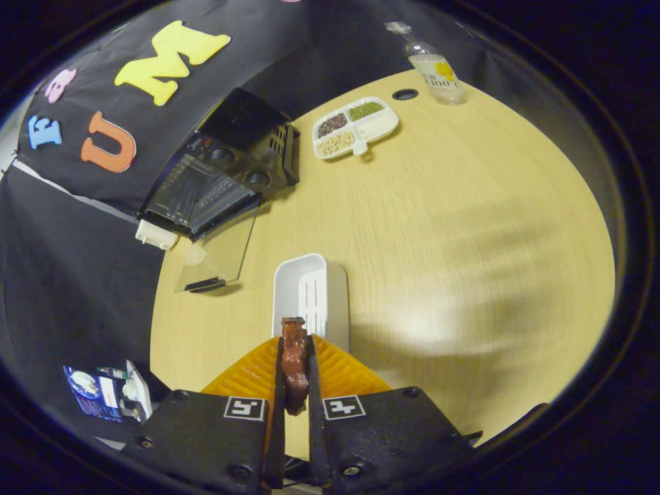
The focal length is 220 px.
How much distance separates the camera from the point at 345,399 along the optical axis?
0.209 ft

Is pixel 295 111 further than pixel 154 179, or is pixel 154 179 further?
pixel 154 179

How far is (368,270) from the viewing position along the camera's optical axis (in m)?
0.241

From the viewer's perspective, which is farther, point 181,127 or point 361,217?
point 181,127

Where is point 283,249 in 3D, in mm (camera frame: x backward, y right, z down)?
(-334, -70, 4)

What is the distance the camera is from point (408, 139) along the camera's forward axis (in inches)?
11.17

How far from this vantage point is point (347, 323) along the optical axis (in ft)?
0.714

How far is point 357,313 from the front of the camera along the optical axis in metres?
0.222

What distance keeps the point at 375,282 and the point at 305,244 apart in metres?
0.125

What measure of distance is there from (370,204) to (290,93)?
520 mm

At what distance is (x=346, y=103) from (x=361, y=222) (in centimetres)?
37.3

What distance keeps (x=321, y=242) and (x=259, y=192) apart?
0.150 meters

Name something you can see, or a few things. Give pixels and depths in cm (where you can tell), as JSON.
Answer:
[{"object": "white slotted tray", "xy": [309, 292], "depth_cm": 25.4}, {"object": "black toaster oven", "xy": [225, 168], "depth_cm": 27.9}, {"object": "clear bottle", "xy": [434, 68]}, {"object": "wooden table", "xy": [456, 227], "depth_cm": 20.6}, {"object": "small box", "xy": [105, 391]}]

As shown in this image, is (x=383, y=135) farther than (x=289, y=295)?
Yes

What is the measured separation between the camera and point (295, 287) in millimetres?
259

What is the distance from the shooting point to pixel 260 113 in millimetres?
341

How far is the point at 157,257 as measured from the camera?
0.831m

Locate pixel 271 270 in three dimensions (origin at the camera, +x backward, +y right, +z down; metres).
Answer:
(-0.326, -0.087, 0.040)
